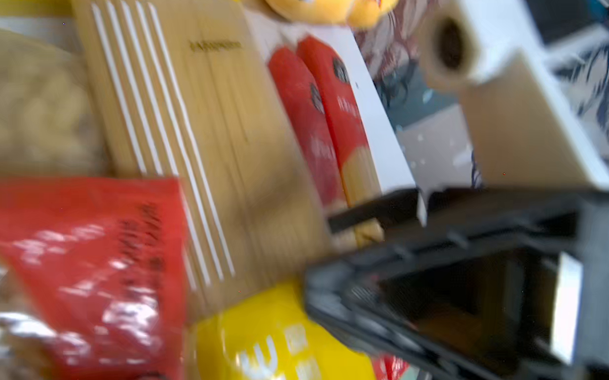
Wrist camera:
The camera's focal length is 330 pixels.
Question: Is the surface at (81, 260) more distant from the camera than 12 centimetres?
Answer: no

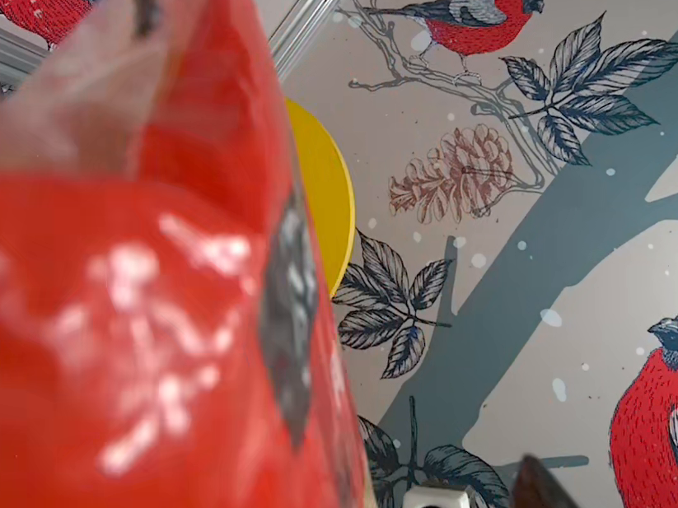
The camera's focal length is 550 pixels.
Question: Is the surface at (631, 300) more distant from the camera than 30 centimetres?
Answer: yes

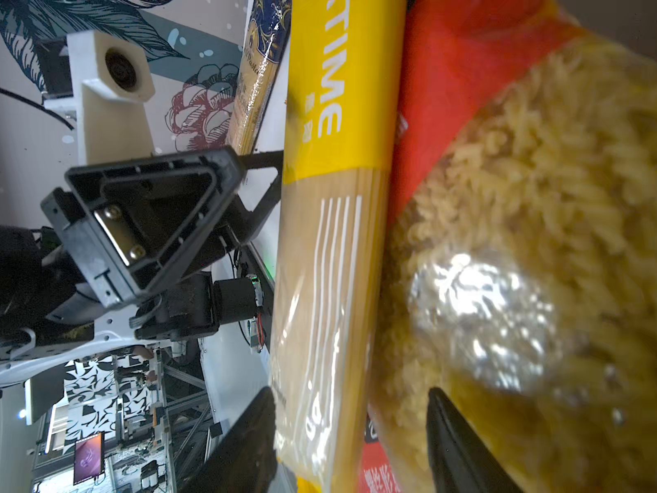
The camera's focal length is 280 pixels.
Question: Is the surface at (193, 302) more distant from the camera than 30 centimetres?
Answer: yes

